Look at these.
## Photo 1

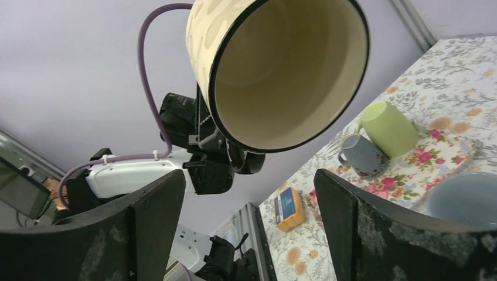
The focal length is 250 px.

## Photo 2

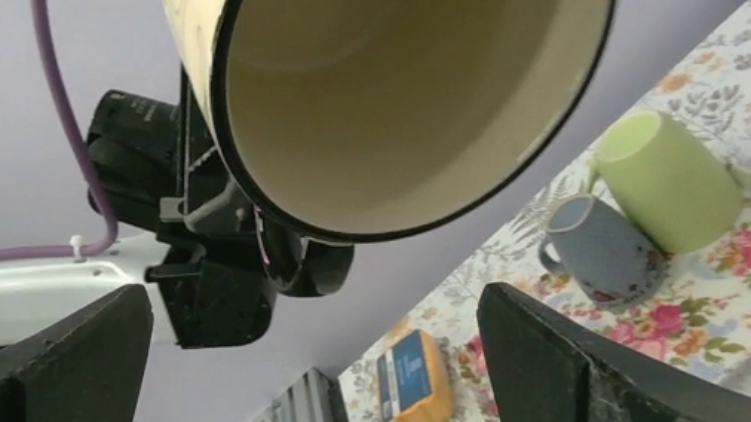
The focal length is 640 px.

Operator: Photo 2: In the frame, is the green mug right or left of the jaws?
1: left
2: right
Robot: 2: right
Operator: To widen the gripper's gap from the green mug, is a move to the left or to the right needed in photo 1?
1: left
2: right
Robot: 1: left
